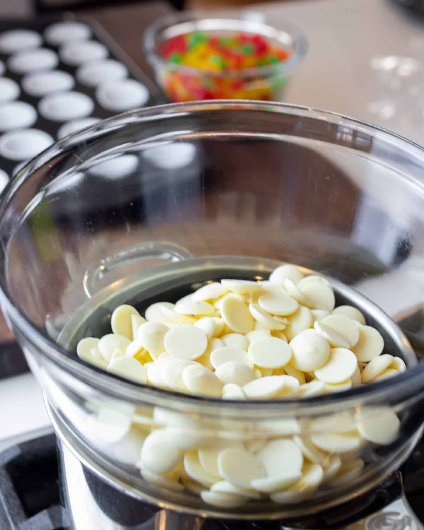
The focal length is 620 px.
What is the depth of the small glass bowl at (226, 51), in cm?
94.2
